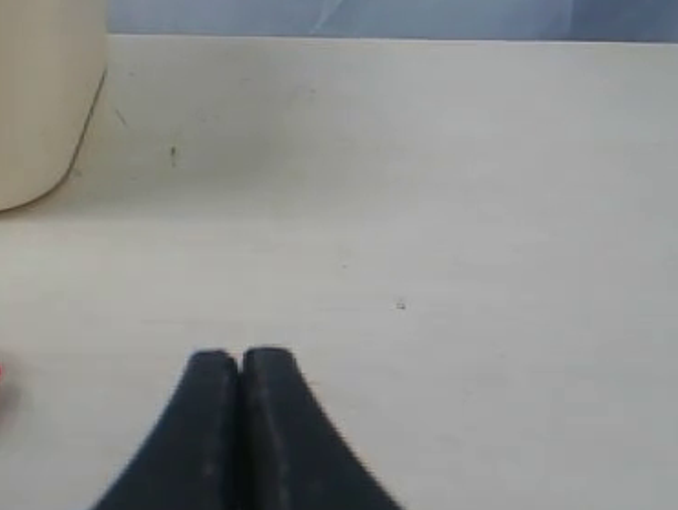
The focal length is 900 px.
How much distance separates the camera from the point at [110, 229]?
a. 0.467 m
b. 0.269 m
c. 0.155 m
d. 0.089 m
-> a
the depth at the point at [589, 373]?
a. 0.868 m
b. 0.189 m
c. 0.405 m
d. 0.088 m
-> c
How far does the camera sit from the point at [430, 492]?
a. 0.235 m
b. 0.349 m
c. 0.772 m
d. 0.519 m
-> b
Give me the depth of the point at [339, 344].
a. 0.262 m
b. 0.409 m
-> b
What's the camera depth reading for the point at [200, 278]?
a. 0.439 m
b. 1.569 m
c. 2.967 m
d. 0.829 m
-> a
